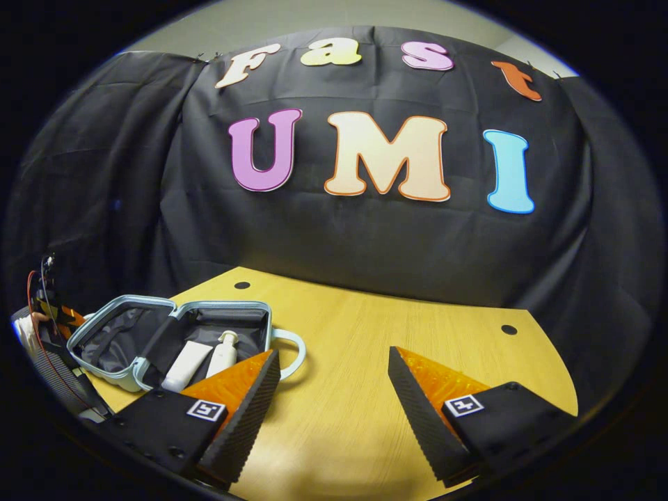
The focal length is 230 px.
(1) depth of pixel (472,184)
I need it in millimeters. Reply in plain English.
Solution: Roughly 521 mm from the viewpoint.
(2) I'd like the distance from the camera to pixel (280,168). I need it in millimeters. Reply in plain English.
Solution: Around 625 mm.
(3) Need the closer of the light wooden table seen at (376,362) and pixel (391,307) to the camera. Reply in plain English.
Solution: The light wooden table seen at (376,362) is nearer the lens.
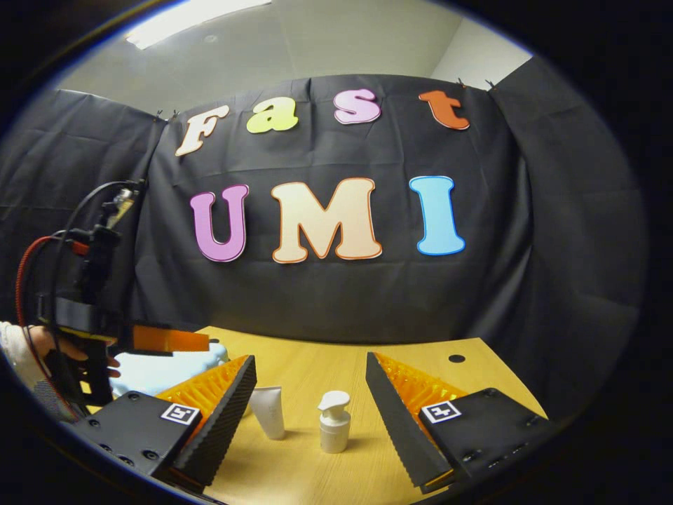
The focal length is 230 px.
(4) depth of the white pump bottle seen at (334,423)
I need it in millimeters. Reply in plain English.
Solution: Roughly 224 mm from the viewpoint.
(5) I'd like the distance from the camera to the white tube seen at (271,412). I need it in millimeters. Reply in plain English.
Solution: Around 252 mm.
